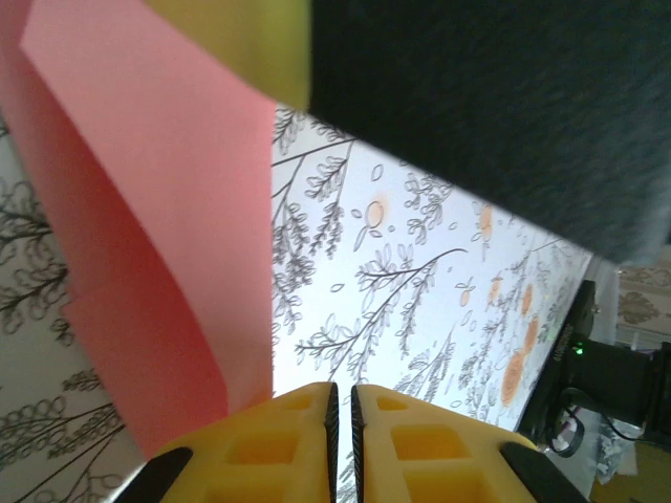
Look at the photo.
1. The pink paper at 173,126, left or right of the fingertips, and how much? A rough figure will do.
0.03 m to the left
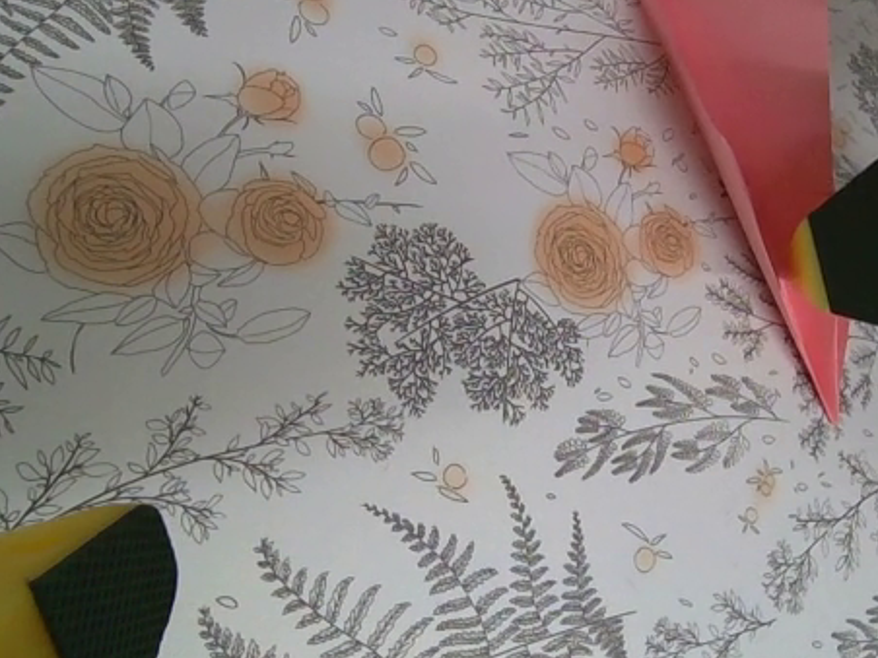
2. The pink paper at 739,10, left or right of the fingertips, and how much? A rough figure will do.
0.09 m to the right
